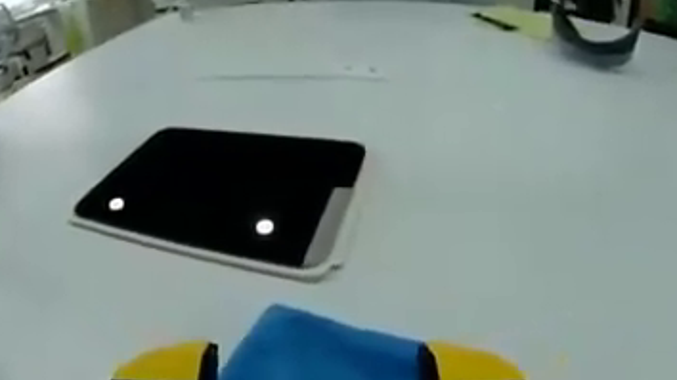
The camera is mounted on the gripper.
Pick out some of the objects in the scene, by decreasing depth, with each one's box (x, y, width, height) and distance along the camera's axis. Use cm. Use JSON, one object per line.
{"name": "yellow notepad", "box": [478, 6, 75, 34], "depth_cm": 73.5}
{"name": "black curved headband", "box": [551, 6, 90, 63], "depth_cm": 50.9}
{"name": "black tablet", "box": [75, 128, 290, 149], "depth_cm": 31.0}

